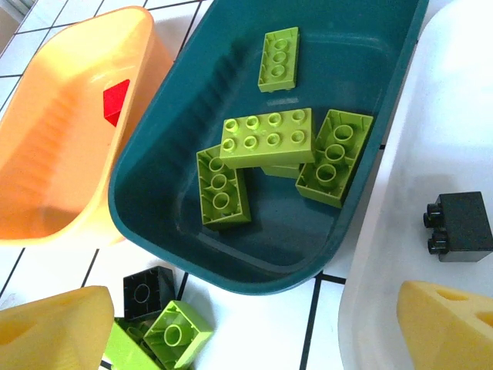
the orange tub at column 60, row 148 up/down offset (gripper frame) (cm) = down: 4
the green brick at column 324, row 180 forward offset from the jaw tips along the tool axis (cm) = 11
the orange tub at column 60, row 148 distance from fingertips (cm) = 34
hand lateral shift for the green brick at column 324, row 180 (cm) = right: 5
